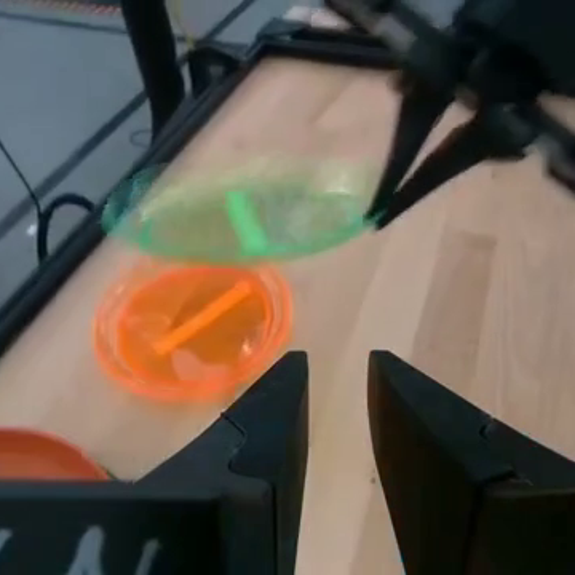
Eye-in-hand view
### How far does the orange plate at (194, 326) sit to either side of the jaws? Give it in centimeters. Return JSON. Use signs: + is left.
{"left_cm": 9.0}

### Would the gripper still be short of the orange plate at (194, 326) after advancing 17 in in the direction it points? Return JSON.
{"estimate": false}

